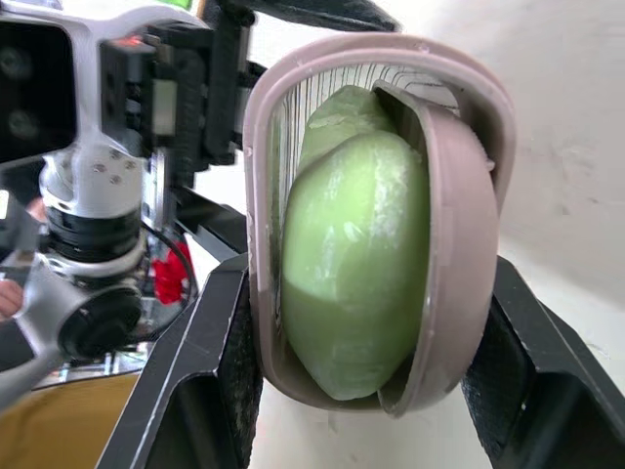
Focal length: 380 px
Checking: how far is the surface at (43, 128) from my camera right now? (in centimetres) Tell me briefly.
12.3 cm, roughly.

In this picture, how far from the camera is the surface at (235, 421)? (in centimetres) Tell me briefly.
That's 6.1 cm.

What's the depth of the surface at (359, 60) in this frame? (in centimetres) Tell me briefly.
It's 6.0 cm away.

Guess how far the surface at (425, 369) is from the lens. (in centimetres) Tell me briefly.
Somewhere near 6.0 cm.

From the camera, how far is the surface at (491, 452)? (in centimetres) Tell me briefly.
6.5 cm or so.

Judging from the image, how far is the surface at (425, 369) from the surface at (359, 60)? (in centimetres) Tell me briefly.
The distance is about 5.0 cm.

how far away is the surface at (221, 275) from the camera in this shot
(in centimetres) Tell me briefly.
Estimated at 7.1 cm.

